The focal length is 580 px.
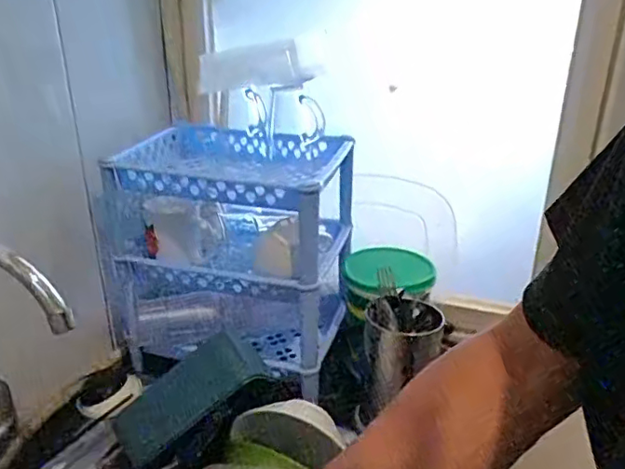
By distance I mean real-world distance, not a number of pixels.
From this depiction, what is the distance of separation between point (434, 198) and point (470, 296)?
0.16 m

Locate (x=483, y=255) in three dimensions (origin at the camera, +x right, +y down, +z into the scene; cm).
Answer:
(26.1, 3.1, 88.9)

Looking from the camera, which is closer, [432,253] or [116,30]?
[116,30]

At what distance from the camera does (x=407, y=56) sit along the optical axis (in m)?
0.81

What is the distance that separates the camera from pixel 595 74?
734mm

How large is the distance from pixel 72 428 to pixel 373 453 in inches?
21.08

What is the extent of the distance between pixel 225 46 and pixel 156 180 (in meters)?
0.21

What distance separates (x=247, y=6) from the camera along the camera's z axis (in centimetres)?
76.0

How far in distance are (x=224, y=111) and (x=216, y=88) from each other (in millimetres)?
66

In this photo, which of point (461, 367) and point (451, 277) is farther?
point (451, 277)

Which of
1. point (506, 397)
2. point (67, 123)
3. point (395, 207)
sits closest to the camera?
point (506, 397)

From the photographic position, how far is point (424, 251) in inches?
34.80

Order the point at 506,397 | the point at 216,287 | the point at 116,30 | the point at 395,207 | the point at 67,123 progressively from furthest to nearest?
the point at 67,123 → the point at 395,207 → the point at 216,287 → the point at 116,30 → the point at 506,397

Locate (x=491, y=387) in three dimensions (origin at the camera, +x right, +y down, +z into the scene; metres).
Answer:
(0.115, 0.098, 0.375)

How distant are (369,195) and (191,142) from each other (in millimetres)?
280

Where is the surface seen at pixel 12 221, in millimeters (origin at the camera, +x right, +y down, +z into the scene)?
(-595, -26, 1135)

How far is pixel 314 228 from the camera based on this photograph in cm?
73.5

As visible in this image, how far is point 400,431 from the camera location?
14.79 inches

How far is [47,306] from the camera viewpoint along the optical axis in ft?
1.62

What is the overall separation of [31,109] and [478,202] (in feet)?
2.42

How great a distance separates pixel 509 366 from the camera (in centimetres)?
37.4

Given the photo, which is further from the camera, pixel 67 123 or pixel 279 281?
pixel 67 123

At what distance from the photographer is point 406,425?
376 millimetres
